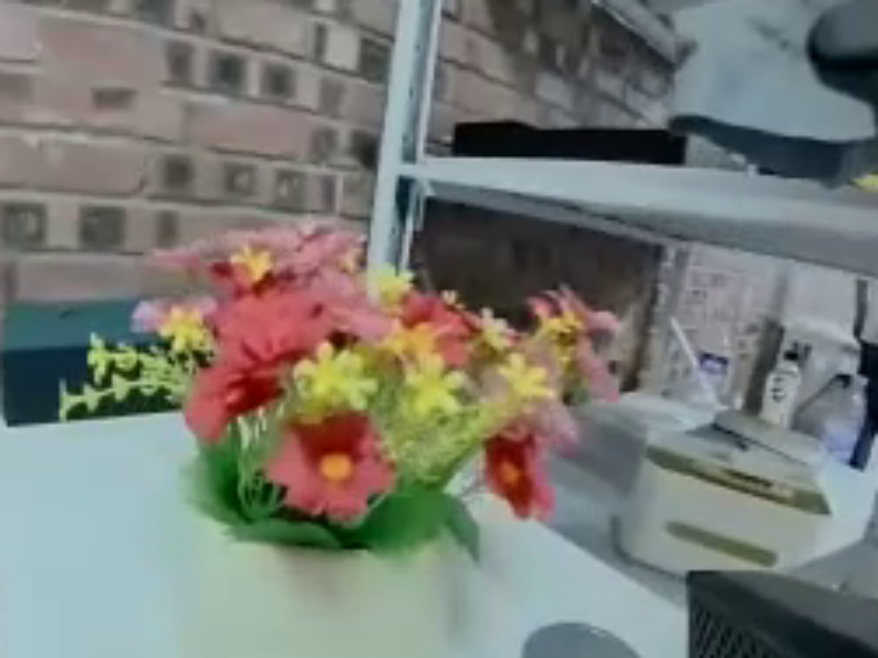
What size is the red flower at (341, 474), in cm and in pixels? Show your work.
Actual size ≈ 3.0 cm
Edge pixels: (293, 427), (370, 503)
Size in the image = √((370 - 293)² + (503 - 427)²) = 108 px
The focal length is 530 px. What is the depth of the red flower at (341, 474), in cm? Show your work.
Distance from the camera = focal length × actual size / size in the image = 530 × 3.0 / 108 = 14.7 cm
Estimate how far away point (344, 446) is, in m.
0.142
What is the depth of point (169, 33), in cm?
48.4
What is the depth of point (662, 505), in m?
0.495
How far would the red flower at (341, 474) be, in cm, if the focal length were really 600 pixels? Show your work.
Distance from the camera = focal length × actual size / size in the image = 600 × 3.0 / 108 = 16.7 cm
